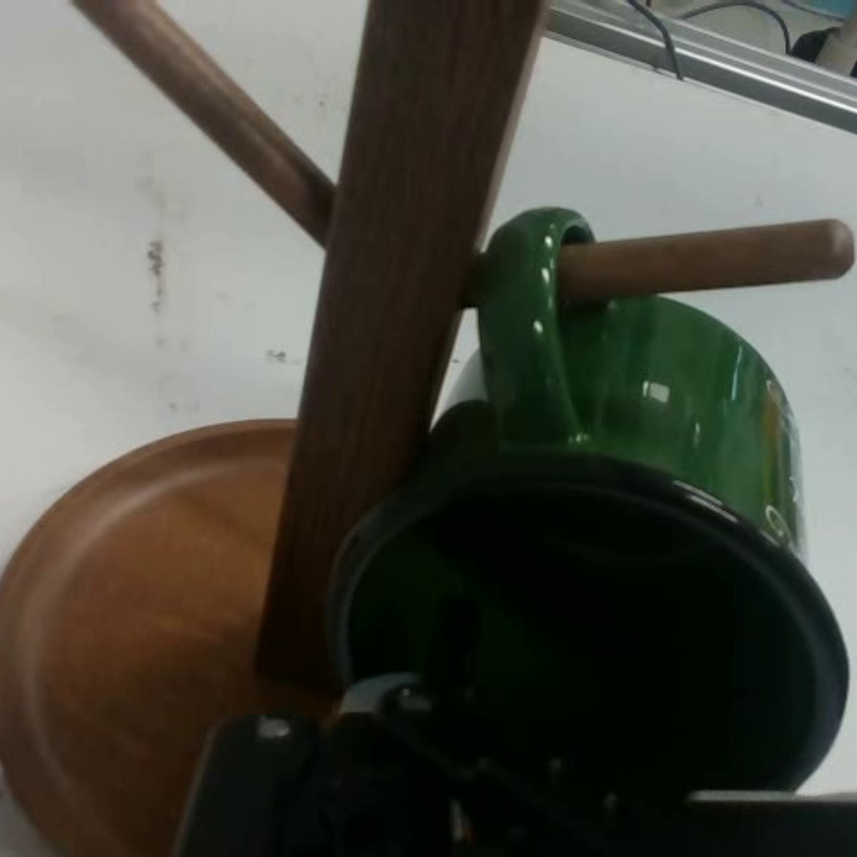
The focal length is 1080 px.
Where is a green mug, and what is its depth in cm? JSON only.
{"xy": [677, 607], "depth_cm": 22.9}
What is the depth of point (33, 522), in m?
0.298
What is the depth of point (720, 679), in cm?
21.3
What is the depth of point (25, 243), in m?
0.374
